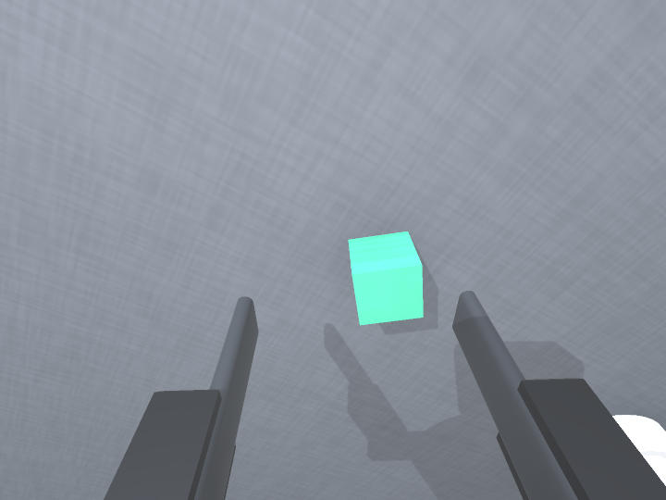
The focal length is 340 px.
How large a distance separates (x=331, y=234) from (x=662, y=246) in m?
0.160

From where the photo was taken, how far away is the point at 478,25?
11.6cm

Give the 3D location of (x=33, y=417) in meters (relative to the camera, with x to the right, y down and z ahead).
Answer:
(-0.200, 0.112, 0.228)

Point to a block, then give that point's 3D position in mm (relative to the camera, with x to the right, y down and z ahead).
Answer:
(387, 278), at (22, 11, 137)

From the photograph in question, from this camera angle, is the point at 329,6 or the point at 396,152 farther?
the point at 396,152

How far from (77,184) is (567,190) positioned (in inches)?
8.27

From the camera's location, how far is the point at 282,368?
206 mm

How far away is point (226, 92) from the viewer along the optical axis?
12.6 centimetres

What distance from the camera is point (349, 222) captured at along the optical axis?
15.5 centimetres

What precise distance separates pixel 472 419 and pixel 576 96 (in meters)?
0.206

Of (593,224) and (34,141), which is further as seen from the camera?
(593,224)

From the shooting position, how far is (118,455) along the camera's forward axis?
0.253m

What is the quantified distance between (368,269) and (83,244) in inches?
5.23

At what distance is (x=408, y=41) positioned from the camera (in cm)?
11.8

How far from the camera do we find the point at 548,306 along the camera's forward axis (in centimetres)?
18.3

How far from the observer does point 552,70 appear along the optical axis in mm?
124

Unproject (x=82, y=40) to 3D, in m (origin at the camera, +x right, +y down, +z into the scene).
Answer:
(-0.086, -0.072, 0.117)

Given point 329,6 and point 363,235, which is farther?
point 363,235
